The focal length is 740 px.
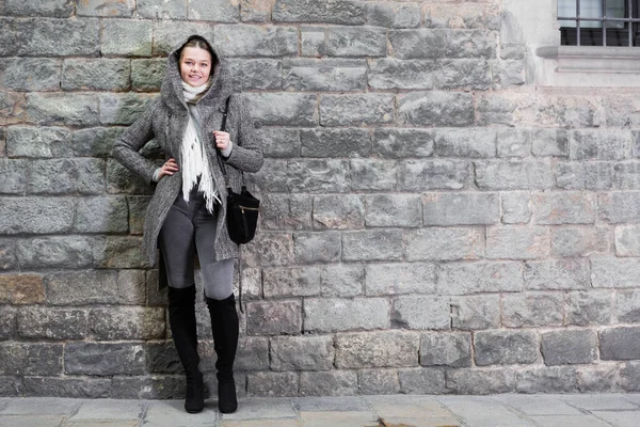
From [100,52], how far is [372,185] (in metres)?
2.02

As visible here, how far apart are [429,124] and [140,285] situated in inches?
88.3

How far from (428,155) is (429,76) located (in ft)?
1.79

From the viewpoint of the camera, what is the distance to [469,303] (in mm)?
5105

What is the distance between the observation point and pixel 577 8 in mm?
5574

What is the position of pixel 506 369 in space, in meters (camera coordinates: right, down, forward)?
(1.28, 1.08, 5.10)

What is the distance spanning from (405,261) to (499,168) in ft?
3.04

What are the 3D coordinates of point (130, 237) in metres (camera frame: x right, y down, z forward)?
(-1.26, 0.16, 4.91)

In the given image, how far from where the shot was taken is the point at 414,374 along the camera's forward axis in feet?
16.5

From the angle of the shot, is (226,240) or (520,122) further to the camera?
(520,122)

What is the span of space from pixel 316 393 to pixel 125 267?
5.00 ft

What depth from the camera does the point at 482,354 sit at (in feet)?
16.7

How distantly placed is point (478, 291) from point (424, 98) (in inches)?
54.6

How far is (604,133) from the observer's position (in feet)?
17.1

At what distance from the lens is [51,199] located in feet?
16.0

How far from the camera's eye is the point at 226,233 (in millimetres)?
4367

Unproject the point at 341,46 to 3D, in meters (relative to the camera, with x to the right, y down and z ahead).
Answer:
(0.15, -1.14, 5.05)

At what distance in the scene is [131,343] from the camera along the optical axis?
4883mm

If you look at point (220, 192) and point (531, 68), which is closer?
point (220, 192)

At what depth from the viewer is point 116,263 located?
4.90m
